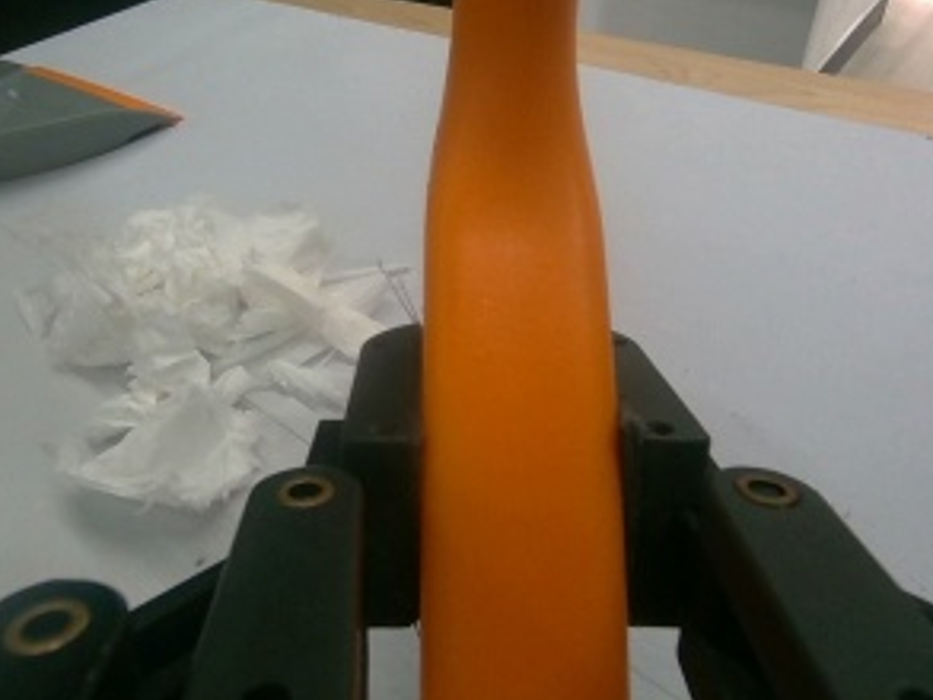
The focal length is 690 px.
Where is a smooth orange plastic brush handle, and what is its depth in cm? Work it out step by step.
Position in the image: (520, 281)
Opposite edges: (425, 343), (609, 343)
Span in pixels = 609 − 425 = 184 px
Physical span ≈ 2.2 cm
Distance from the camera = focal length × physical span / span in pixels = 690 × 2.2 / 184 = 8.3 cm
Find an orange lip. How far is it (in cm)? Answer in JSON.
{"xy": [106, 90], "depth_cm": 44.8}
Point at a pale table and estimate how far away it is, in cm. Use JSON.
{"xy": [839, 281], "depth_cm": 25.3}
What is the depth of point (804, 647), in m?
0.052
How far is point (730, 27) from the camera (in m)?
1.507
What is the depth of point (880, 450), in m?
0.199
